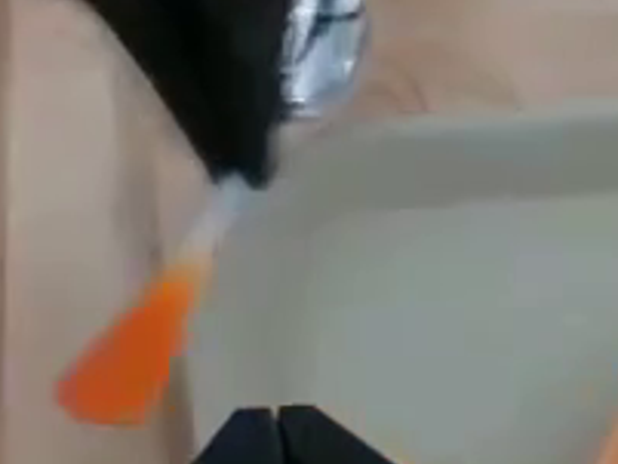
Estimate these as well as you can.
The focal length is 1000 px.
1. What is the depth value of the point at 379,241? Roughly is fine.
30cm.
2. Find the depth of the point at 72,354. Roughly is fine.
26cm.
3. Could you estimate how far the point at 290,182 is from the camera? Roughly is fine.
29cm.
